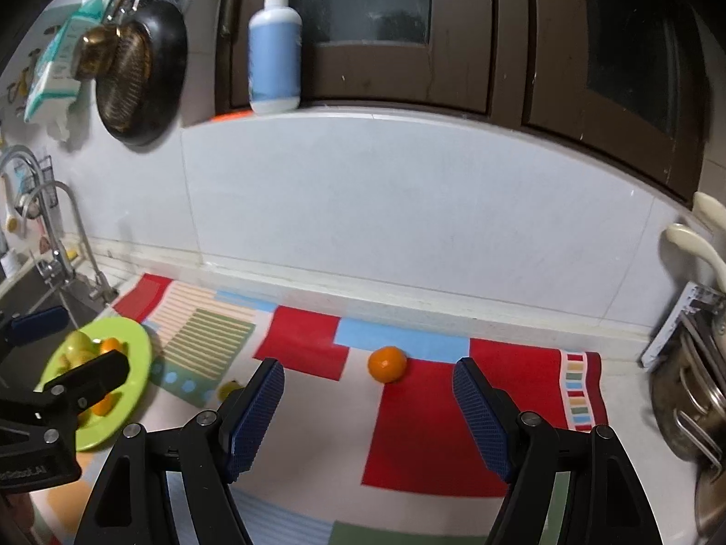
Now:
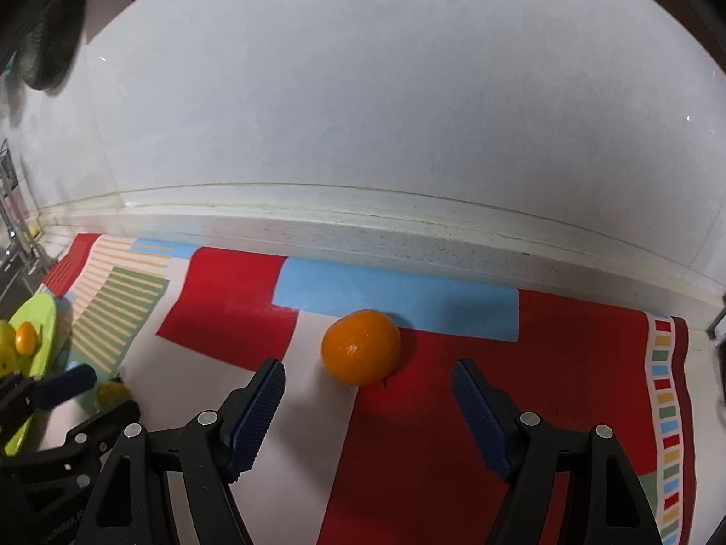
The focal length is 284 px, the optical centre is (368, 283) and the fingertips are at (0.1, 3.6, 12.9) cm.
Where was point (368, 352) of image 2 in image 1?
[392, 367]
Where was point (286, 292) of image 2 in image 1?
[341, 336]
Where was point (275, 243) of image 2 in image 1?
[333, 308]
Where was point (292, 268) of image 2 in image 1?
[345, 323]
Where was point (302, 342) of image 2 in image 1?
[352, 365]
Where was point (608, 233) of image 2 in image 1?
[529, 304]
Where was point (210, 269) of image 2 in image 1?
[288, 320]
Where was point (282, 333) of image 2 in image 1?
[339, 359]
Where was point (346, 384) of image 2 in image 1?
[380, 383]
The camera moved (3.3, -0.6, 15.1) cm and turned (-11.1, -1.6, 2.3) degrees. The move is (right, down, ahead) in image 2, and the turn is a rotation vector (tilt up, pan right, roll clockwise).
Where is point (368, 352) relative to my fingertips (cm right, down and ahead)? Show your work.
In image 1: (392, 367)
Lens distortion: too large to triangulate
Estimated depth ≈ 12.5 cm
Right of the camera = (x − centre x) × depth ÷ focal length = (368 − 368) × 12.5 ÷ 284 = 0.0 cm
Down from the camera = (y − centre y) × depth ÷ focal length = (352 − 283) × 12.5 ÷ 284 = 3.0 cm
Offset = (right, down, depth) − fingertips = (0.0, 3.0, 12.5) − (0.1, 3.6, 12.9) = (-0.1, -0.6, -0.4) cm
Would closing now pinch that exact spot? yes
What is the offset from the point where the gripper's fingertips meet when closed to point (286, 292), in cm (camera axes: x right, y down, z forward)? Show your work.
In image 1: (341, 336)
Lens distortion: small
Corrected for the turn = (341, 336) rotated by (11.1, 1.6, -2.3) degrees = (350, 281)
Disparity in x = 350 − 286 = 64 px
Pixels from centre = 350 − 368 = -18 px
Depth = (focal length × move right − pixels from centre × move ahead) ÷ disparity = (284 × 3.3 − (-18) × 15.1) ÷ 64 = (937.2 − (-271.8)) ÷ 64 = 1209 ÷ 64 = 18.9 cm
Right of the camera = (x − centre x) × depth ÷ focal length = (286 − 368) × 18.9 ÷ 284 = -5.5 cm
Down from the camera = (y − centre y) × depth ÷ focal length = (292 − 283) × 18.9 ÷ 284 = 0.6 cm
Offset = (right, down, depth) − fingertips = (-5.5, 0.6, 18.9) − (0.1, 3.6, 12.9) = (-5.6, -3.0, 6.0) cm
Would closing now pinch that exact spot? no
